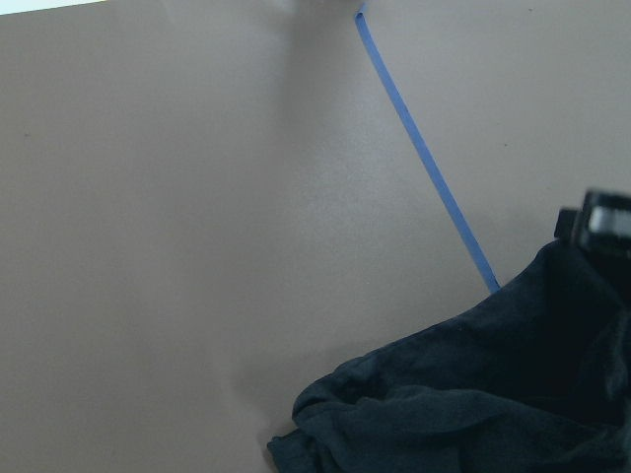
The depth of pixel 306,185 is 0.338 m.
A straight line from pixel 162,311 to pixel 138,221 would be 0.065 m long.
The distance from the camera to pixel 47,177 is 0.310 m.
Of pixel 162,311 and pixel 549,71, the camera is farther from pixel 549,71.
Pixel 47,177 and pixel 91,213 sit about 0.041 m from each other.
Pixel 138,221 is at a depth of 0.308 m.
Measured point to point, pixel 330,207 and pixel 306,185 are 0.025 m apart.
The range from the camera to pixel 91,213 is 0.305 m.
